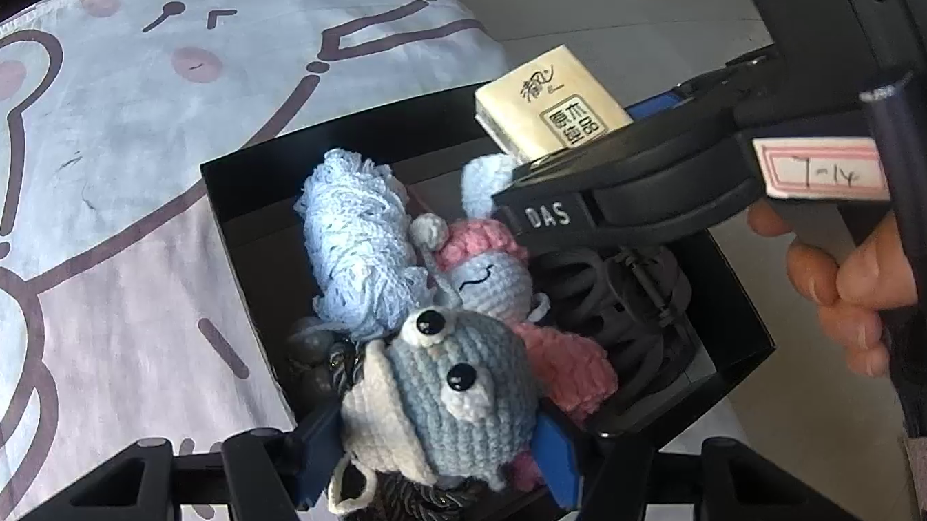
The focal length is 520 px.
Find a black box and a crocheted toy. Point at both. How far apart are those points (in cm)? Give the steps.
Black box: pixel (425, 137), depth ≈ 24.2 cm
Crocheted toy: pixel (440, 407), depth ≈ 12.2 cm
Offset in the image plane ≈ 10.3 cm
Depth offset = 24.2 − 12.2 = 12.0 cm
Straight-line distance = √(offset in the image plane² + depth offset²) = √(10.3² + 12.0²) = 15.8 cm
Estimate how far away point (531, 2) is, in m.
0.650
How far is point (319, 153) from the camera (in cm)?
21.4
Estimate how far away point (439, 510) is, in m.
0.178
